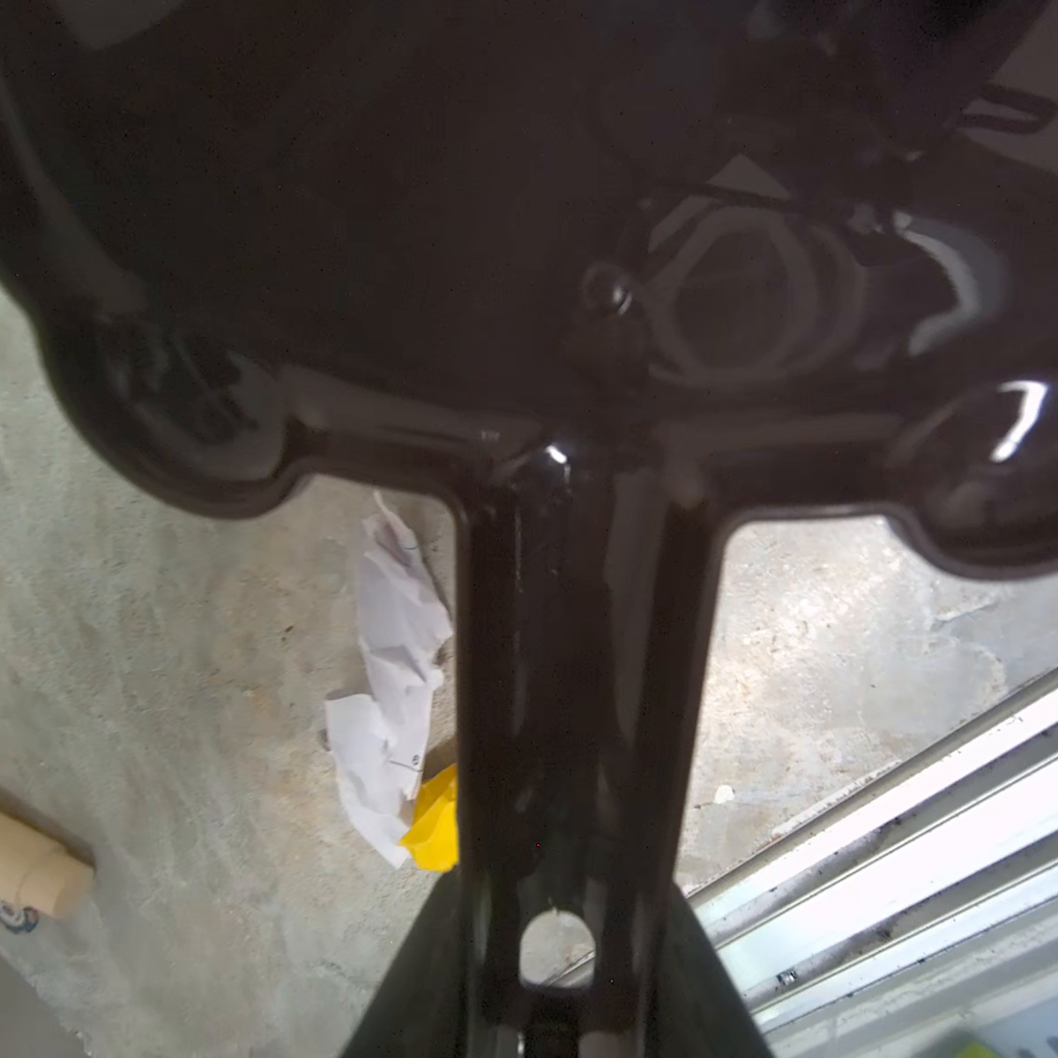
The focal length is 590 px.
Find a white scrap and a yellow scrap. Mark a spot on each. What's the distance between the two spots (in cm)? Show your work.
White scrap: at (394, 659), depth ≈ 22.6 cm
Yellow scrap: at (436, 821), depth ≈ 22.3 cm
Gap across the image ≈ 5.8 cm
Depth gap = 22.6 − 22.3 = 0.3 cm
Straight-line distance = √(gap across the image² + depth gap²) = √(5.8² + 0.3²) = 5.8 cm
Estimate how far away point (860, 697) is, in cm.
19.8
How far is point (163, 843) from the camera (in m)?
0.316
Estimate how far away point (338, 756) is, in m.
0.232
